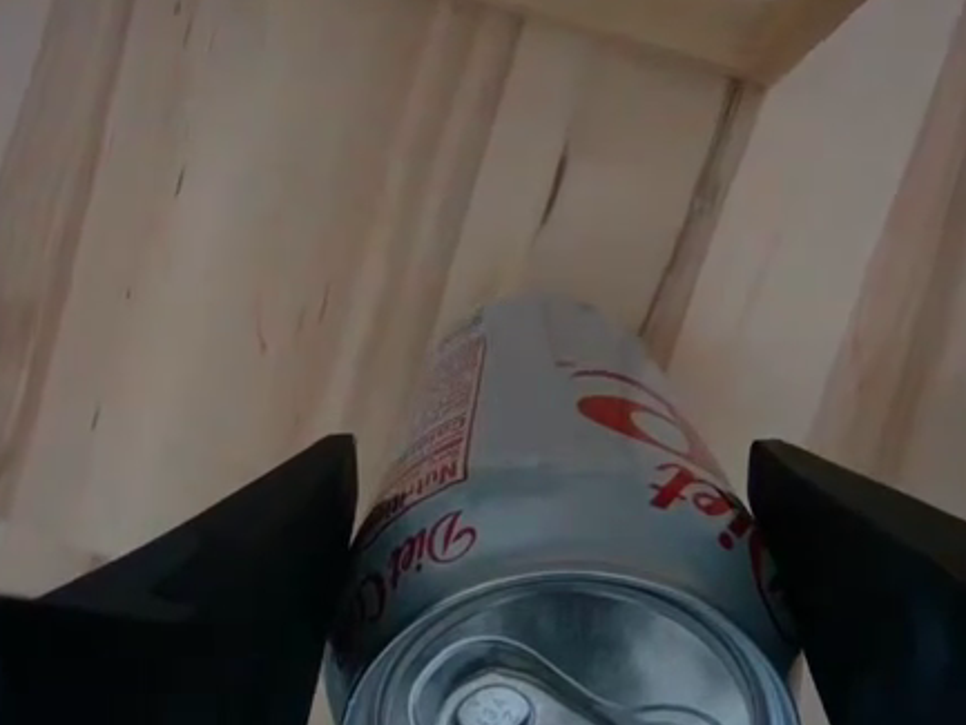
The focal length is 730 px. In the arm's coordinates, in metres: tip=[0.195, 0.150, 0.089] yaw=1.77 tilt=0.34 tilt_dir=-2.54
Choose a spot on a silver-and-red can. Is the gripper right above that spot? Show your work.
Silver-and-red can: pixel (563, 616)
Going straight down, the gripper lands at: (573, 479)
Error right in the image: about 0.001 m
Error up in the image: about -0.010 m
Image right, in the arm's axes = (cos(yaw), sin(yaw)) = (cos(1.77), sin(1.77)) = (-0.198, 0.980)
Image up, in the arm's axes = (-sin(yaw), cos(yaw)) = (-0.980, -0.198)
Move = error right * image right + error up * image up = 0.001 * (-0.198, 0.980) + (-0.010) * (-0.980, -0.198) = (0.010, 0.003) m
Target = tip + move = (0.195, 0.150) + (0.010, 0.003) = (0.205, 0.153) m
Length of the move = sqrt(0.010^2 + 0.003^2) = 0.010 m
Lined up (within 0.02 m)? 0.010 < 0.02, so yes
